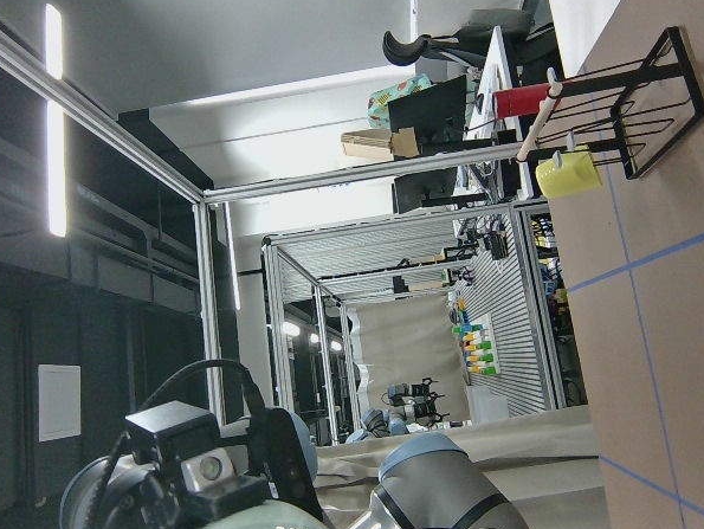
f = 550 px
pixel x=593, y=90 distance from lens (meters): 0.72
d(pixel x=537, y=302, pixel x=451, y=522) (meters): 1.57
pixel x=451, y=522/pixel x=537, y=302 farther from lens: pixel x=537, y=302
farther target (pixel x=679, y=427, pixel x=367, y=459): pixel x=367, y=459
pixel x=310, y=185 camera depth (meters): 1.48
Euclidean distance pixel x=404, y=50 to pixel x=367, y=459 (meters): 1.85
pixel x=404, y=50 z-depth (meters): 2.60
